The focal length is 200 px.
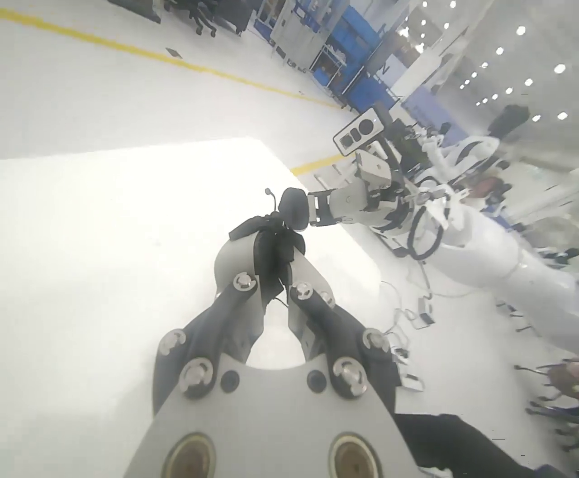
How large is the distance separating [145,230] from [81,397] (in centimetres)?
19.7

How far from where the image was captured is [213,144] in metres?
0.51

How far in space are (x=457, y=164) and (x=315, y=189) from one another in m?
1.27

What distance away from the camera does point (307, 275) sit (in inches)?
3.99

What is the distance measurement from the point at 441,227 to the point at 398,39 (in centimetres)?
657.6

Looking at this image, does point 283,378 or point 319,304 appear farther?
point 319,304

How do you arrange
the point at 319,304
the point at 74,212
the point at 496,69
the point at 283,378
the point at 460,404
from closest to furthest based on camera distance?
the point at 283,378 → the point at 319,304 → the point at 74,212 → the point at 460,404 → the point at 496,69

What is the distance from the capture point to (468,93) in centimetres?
454.3

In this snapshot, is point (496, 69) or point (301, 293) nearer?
point (301, 293)

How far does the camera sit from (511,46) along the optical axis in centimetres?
396.8

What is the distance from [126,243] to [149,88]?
1782 mm

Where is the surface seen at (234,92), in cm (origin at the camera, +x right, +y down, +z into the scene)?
(-49.3, -164.9, 229.2)

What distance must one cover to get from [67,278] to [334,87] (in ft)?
21.42

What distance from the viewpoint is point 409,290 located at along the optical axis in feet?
6.95

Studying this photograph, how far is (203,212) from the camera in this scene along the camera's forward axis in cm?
38.0

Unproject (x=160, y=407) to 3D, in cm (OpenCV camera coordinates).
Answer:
(-3.2, 4.6, 5.5)

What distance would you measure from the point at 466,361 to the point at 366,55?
605.6 cm

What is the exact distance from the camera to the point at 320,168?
8.279ft

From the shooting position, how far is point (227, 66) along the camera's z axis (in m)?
2.56

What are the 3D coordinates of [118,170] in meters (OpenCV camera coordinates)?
(-0.261, -0.109, 0.329)

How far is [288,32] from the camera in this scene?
4.29m

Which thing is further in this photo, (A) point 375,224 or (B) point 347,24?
(B) point 347,24

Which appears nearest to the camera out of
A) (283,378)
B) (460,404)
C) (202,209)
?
(283,378)
